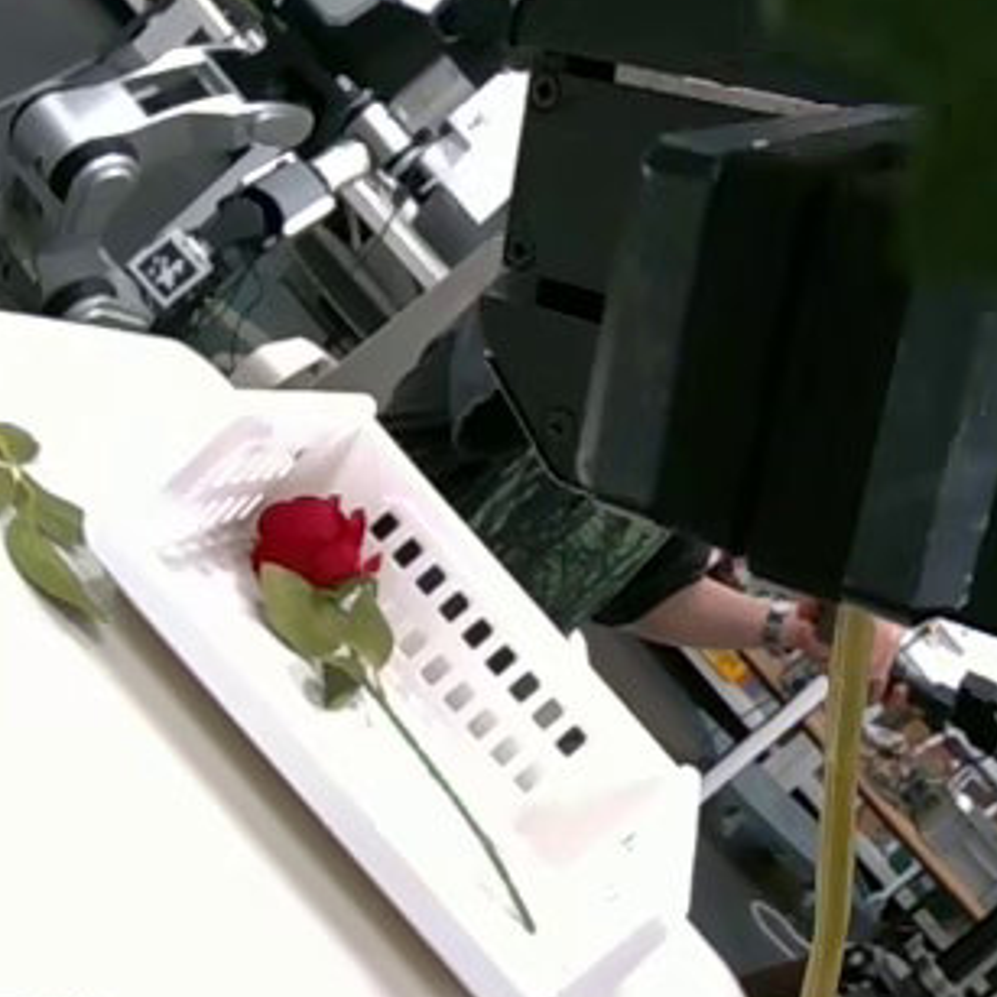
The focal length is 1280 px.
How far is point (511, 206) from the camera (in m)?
0.142
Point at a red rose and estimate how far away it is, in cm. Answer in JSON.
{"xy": [319, 540], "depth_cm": 79.5}
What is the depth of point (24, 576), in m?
0.613
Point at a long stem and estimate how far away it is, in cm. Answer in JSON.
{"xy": [368, 686], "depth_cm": 80.0}
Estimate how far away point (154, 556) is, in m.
0.645
